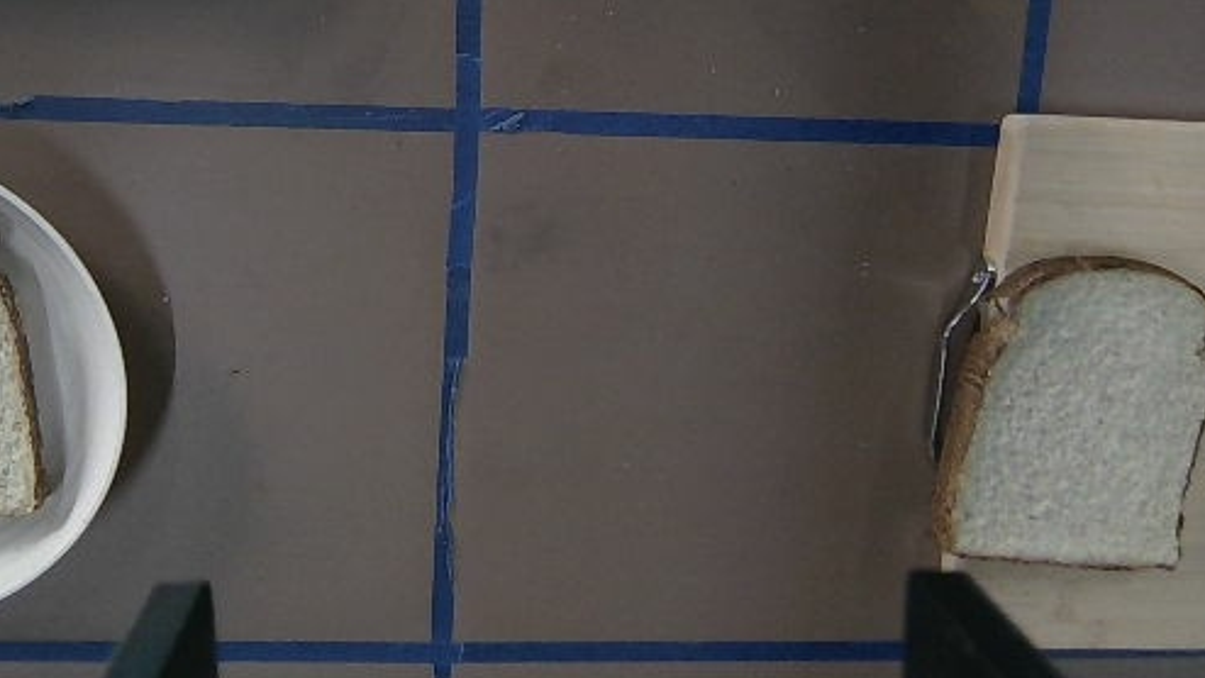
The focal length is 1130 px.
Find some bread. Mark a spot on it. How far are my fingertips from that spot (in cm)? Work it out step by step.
Where the fingertips would meet: at (554, 606), depth: about 16.0 cm
Bread: at (1084, 384), depth: about 47.0 cm
Forward = object depth - fingertip depth = 47.0 - 16.0 = 31.0 cm
Right of the fingertips: about 24.2 cm
Down from the fingertips: about 2.4 cm
Total distance = sqrt(forward^2 + right^2 + down^2) = sqrt(31.0^2 + 24.2^2 + 2.4^2) = 39.4 cm
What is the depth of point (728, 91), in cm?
46.6
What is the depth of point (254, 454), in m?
0.481
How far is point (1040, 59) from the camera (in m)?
0.472
